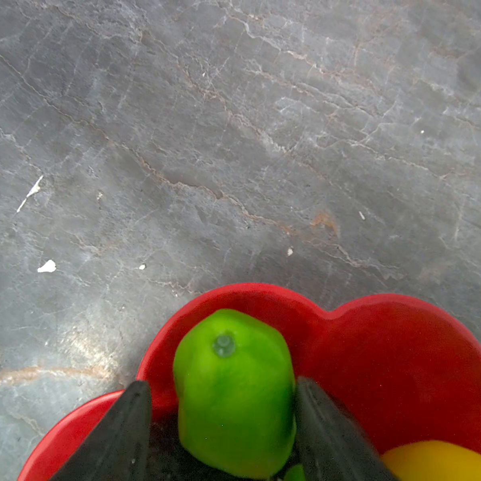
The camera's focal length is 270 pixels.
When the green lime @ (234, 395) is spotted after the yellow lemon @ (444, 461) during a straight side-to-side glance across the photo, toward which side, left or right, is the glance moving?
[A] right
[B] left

B

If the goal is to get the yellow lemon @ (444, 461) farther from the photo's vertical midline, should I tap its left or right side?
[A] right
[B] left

B

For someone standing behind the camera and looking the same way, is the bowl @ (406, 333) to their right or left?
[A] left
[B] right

B

